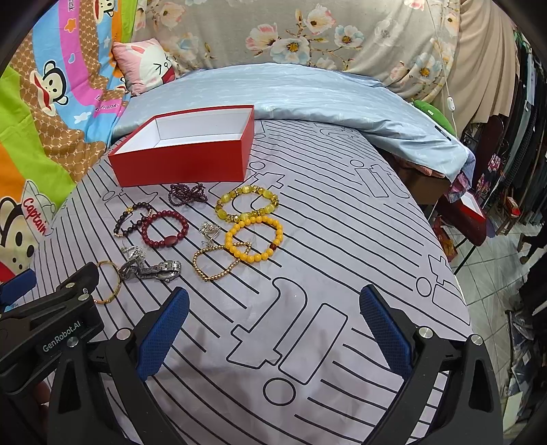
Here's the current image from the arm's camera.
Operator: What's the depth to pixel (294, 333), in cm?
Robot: 16.7
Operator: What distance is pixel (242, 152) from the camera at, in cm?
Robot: 27.1
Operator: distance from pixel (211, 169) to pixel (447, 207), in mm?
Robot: 987
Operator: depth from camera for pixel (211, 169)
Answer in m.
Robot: 0.283
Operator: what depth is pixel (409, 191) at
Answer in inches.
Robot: 22.9
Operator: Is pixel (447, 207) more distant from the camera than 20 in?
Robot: yes
